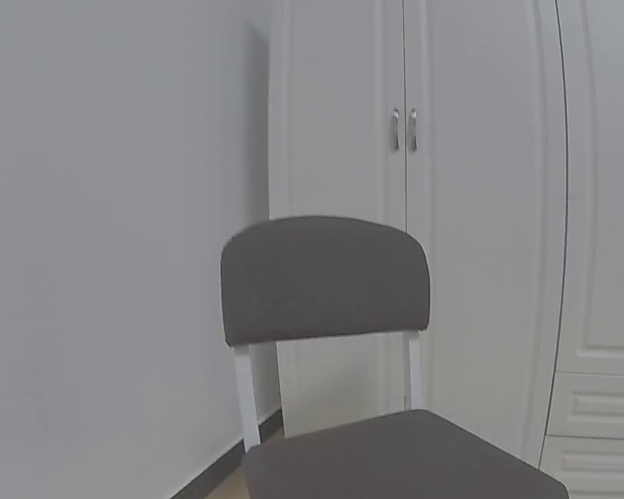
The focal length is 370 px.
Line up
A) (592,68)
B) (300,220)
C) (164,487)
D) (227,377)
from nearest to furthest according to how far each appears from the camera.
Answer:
(300,220) < (592,68) < (164,487) < (227,377)

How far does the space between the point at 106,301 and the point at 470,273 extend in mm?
878

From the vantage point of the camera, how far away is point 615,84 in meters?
0.71

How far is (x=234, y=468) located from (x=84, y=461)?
607 mm

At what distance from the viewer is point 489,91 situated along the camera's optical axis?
84.4 cm

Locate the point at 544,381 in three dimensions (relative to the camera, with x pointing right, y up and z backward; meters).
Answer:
(0.590, -0.317, -0.775)

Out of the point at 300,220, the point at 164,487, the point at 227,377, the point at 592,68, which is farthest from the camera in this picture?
the point at 227,377

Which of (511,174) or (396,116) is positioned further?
(396,116)

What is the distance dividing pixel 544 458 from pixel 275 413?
1007mm

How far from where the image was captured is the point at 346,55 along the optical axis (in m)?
0.99

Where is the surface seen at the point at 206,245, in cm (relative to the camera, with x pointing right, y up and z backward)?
(-33.0, 2.0, -117.2)

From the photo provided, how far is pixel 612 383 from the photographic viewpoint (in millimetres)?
692

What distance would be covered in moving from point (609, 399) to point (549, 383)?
0.571 feet

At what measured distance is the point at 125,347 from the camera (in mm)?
856

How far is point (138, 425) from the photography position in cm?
84.9

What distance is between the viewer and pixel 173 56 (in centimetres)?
104.4

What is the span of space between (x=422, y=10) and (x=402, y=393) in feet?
3.43

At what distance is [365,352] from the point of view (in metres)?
0.97

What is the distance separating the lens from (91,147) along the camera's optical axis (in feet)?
2.67

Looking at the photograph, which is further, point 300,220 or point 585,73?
point 585,73

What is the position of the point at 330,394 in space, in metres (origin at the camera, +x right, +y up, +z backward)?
(0.045, -0.419, -1.021)

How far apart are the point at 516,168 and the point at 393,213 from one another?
1.069ft
